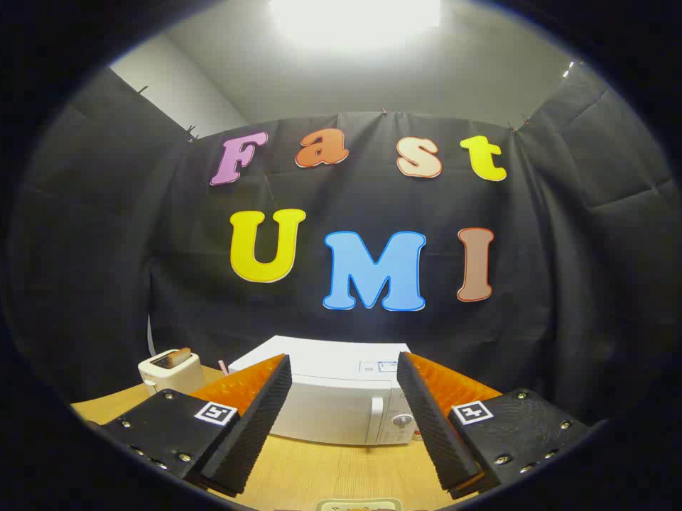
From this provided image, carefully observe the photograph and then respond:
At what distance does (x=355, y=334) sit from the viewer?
28.81 inches

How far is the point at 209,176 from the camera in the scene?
0.91m

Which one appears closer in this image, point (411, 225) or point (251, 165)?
point (411, 225)

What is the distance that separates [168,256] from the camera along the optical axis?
837 millimetres

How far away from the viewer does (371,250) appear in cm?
76.5

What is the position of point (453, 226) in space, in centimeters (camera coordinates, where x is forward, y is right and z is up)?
(73.7, 39.0, 11.8)

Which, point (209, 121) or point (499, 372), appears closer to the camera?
point (499, 372)

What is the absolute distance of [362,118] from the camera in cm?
90.3

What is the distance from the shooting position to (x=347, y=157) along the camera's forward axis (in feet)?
2.81

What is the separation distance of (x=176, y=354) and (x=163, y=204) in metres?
0.86

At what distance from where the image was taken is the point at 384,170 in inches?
32.24

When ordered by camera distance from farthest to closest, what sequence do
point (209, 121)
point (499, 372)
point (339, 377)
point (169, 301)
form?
point (209, 121) > point (169, 301) > point (499, 372) > point (339, 377)

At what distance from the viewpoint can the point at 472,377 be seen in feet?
2.13

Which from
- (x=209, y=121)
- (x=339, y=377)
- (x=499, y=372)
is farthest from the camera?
(x=209, y=121)

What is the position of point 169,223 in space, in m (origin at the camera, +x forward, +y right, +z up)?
(0.868, -0.806, 0.180)

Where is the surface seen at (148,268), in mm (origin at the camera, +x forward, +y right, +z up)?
(809, -905, -57)

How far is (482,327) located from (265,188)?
3.355ft

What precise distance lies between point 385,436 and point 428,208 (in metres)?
0.79

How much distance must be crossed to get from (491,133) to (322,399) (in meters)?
1.34

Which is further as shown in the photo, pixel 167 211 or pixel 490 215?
pixel 167 211

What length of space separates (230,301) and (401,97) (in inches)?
90.94

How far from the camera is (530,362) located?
1.949 ft

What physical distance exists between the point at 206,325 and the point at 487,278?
1.09m
